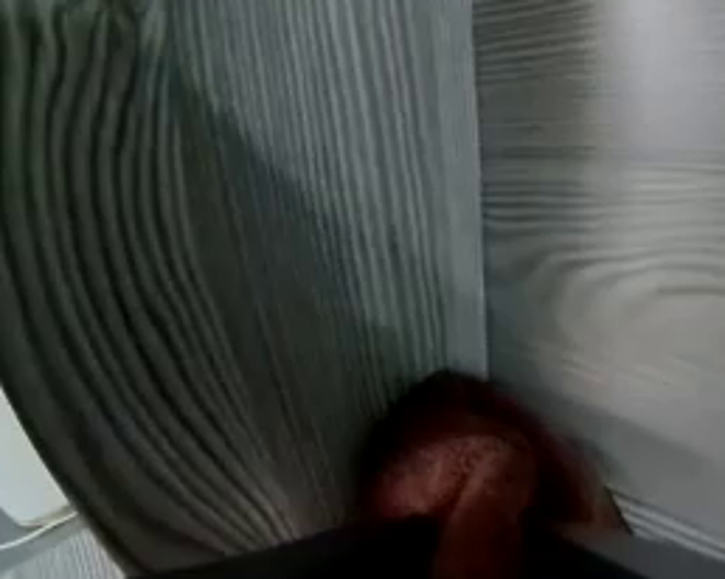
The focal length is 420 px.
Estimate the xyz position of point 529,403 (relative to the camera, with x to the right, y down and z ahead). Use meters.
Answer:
(0.061, 0.042, 0.145)

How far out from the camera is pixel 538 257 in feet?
0.41

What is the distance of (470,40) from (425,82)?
2.4cm

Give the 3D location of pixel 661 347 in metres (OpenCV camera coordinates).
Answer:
(0.081, 0.015, 0.097)

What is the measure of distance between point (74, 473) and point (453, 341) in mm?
116

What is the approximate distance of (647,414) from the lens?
105 mm

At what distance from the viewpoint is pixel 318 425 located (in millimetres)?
116

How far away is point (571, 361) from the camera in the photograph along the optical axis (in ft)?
0.41

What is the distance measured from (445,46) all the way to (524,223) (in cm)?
5.9

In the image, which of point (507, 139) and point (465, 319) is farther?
point (465, 319)

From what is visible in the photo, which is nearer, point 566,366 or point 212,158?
point 212,158

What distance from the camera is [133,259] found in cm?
9.5

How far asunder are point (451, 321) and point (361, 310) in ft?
0.12

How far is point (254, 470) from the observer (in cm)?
10.8

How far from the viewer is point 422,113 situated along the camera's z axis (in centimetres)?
11.6

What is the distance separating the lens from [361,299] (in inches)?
4.59

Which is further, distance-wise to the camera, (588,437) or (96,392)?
(588,437)

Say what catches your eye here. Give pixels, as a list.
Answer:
- red cloth (453, 448)
